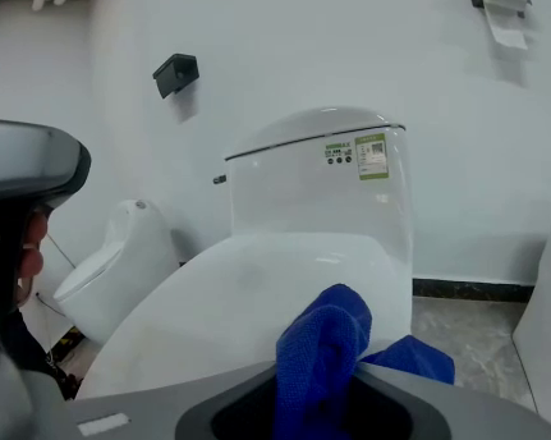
What is the distance between the camera and the blue cloth at (316, 420) (inches)? 2.4 inches
What is the distance between the camera and point (375, 188) (inches)? 11.7 inches
What is the distance between the camera and point (147, 279) (inches)? 33.6 inches
What is the distance between the camera and point (223, 104) (inches)? 29.4 inches
What is the distance between the camera and point (421, 308) (inches)? 20.7 inches
What is the distance between the camera and point (330, 429) (inches)? 2.2 inches
Point (256, 370) — depth (inches)? 3.0 inches
If I drew a straight line from point (256, 370) to the blue cloth at (316, 420), how long would it be (inches)? 1.6 inches
